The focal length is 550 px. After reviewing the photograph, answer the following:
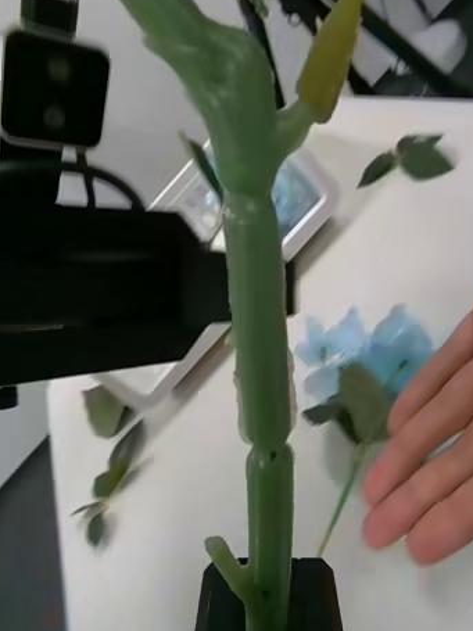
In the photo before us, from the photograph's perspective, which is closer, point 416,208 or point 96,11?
point 416,208

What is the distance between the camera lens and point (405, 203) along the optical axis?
592mm

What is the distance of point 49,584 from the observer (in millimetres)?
2110

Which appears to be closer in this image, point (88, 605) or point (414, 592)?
point (414, 592)

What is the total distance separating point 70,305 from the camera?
0.186 m

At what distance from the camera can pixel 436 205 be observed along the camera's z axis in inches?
21.82

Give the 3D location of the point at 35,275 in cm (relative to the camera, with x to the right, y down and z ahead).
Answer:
(-6.4, -1.3, 17.6)

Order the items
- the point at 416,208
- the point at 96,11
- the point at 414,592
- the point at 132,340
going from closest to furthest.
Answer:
the point at 132,340 → the point at 414,592 → the point at 416,208 → the point at 96,11

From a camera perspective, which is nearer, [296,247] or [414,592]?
[414,592]

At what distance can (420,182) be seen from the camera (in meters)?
0.593

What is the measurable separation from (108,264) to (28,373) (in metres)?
0.046

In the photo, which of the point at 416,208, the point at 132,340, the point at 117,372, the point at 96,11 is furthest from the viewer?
the point at 96,11

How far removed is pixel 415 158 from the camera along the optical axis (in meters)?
0.612

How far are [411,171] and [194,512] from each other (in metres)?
0.439

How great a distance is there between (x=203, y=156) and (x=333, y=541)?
0.475 metres

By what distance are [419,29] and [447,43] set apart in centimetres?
32.3

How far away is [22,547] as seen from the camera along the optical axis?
242.2 cm

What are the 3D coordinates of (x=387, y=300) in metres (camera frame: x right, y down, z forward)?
(0.147, -0.015, 0.524)

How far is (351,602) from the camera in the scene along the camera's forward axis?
0.375m

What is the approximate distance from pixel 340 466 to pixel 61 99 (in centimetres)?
35.3

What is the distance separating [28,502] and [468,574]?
2659 millimetres

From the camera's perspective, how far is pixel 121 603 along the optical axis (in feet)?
1.782

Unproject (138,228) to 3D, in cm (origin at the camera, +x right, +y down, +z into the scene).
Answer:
(-3.5, -3.2, 19.8)
